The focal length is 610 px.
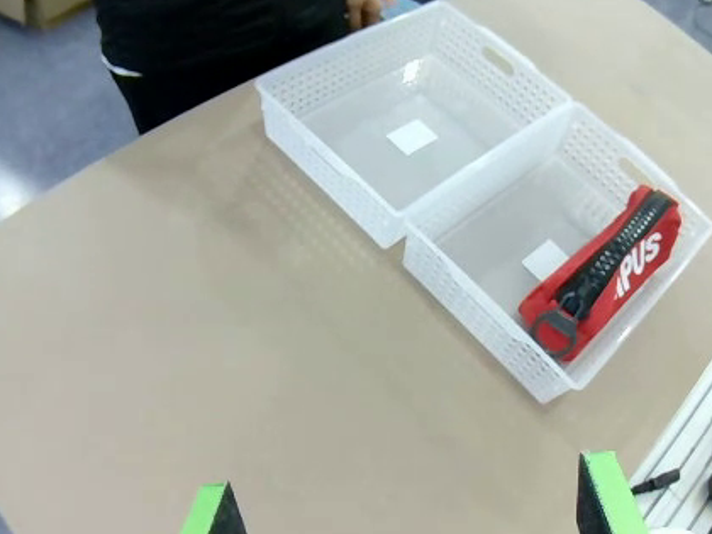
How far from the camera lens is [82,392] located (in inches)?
19.33

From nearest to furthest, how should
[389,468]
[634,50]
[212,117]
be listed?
[389,468] → [212,117] → [634,50]

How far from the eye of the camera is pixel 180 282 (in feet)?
1.836

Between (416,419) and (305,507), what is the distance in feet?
0.403

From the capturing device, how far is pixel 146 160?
0.628 m

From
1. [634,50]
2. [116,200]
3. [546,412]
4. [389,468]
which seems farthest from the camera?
[634,50]

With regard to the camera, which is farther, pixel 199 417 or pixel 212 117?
pixel 212 117

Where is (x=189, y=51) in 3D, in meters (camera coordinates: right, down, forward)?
(-0.223, -0.291, 0.775)

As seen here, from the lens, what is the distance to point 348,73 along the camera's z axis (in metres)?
0.685

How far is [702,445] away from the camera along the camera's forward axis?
0.687 meters

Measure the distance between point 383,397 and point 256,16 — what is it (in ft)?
1.721

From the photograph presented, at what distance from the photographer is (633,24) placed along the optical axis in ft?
3.012

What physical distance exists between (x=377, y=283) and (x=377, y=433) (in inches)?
5.78

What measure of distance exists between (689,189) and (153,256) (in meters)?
0.660

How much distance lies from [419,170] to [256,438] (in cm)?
33.9

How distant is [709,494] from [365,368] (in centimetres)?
49.3

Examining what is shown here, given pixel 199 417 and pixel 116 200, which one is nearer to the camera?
pixel 199 417

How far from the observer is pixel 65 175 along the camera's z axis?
5.651 feet

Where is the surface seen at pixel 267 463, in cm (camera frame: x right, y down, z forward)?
(-7.3, 16.0, 48.3)

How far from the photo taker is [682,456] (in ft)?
2.220

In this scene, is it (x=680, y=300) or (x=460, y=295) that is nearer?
(x=460, y=295)

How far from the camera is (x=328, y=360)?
53.9cm

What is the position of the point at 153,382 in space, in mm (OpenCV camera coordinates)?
(-175, 98, 506)
